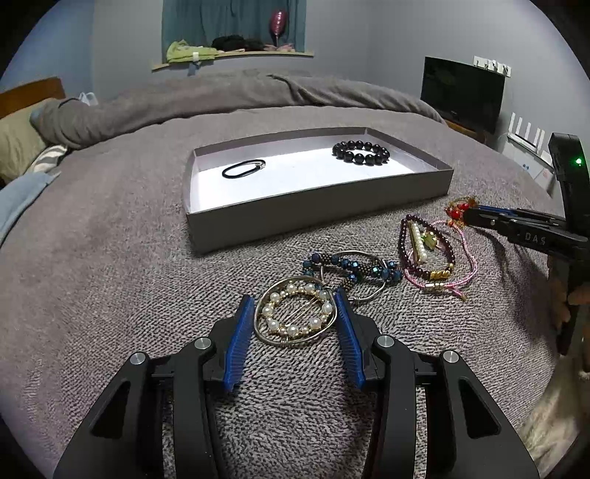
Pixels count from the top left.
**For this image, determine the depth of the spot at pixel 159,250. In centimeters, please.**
roughly 16.6 cm

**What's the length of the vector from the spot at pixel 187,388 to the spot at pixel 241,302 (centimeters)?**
roughly 6.0 cm

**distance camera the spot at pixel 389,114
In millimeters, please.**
roughly 690 mm

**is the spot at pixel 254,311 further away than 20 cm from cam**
nope

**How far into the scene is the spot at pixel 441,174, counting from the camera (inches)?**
roughly 8.3 in

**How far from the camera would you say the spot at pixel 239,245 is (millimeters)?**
roughly 169 mm

